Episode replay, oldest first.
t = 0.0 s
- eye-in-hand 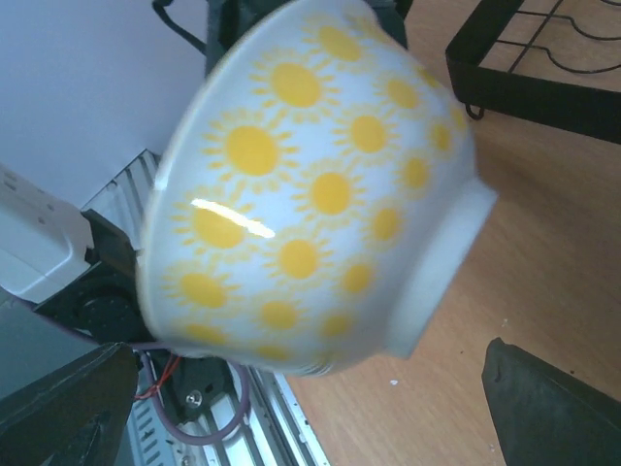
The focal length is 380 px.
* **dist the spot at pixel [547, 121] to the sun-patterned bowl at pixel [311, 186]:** 29.2 cm
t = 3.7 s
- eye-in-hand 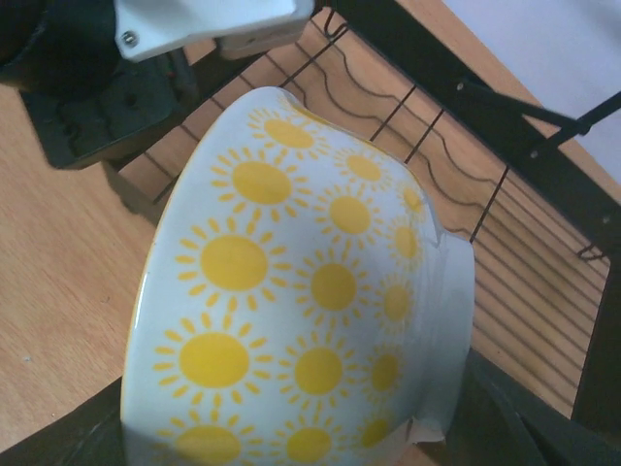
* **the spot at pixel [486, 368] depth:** 7.4 cm
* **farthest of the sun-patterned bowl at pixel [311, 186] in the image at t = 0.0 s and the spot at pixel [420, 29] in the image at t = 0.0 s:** The spot at pixel [420, 29] in the image at t = 0.0 s
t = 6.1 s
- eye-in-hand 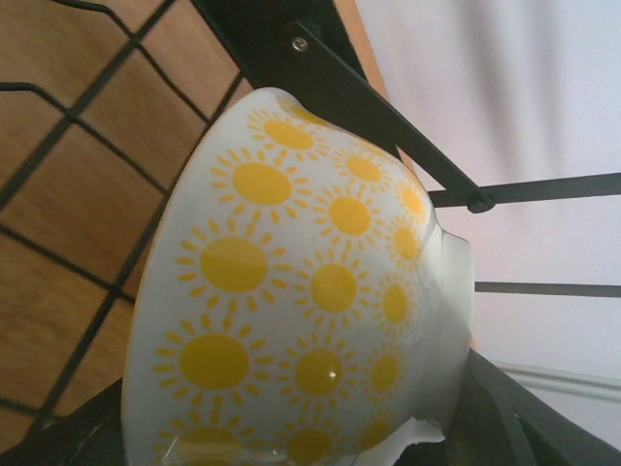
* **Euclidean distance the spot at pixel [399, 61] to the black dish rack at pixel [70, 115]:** 30.0 cm
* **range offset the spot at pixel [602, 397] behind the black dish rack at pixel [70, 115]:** 48.9 cm
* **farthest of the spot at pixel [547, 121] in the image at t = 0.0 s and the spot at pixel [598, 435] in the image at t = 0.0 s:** The spot at pixel [547, 121] in the image at t = 0.0 s
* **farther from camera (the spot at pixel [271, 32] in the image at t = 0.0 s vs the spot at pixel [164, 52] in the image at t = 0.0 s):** The spot at pixel [164, 52] in the image at t = 0.0 s
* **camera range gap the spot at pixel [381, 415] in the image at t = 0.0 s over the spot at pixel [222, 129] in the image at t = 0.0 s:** 20.5 cm
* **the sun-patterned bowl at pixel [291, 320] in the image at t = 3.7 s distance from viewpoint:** 6.4 cm
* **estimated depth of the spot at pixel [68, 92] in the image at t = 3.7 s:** 14.8 cm
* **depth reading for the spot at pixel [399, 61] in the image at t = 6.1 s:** 33.9 cm
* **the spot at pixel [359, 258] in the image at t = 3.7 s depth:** 7.1 cm
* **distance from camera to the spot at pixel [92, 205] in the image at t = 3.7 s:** 27.0 cm
